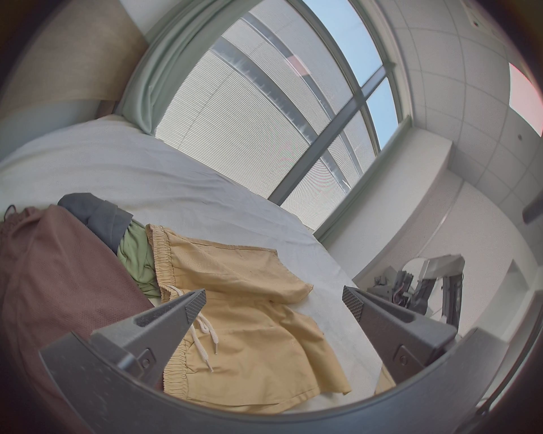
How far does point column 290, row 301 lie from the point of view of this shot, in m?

It's roughly 0.376 meters from the lens.

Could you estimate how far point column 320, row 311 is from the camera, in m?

Roughly 0.453 meters from the viewpoint.

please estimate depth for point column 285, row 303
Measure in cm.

Estimated at 37.0 centimeters.

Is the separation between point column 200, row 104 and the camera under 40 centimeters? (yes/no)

No.

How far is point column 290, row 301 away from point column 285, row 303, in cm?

It comes to 1.7 centimeters.

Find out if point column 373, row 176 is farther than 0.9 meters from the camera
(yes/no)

Yes.

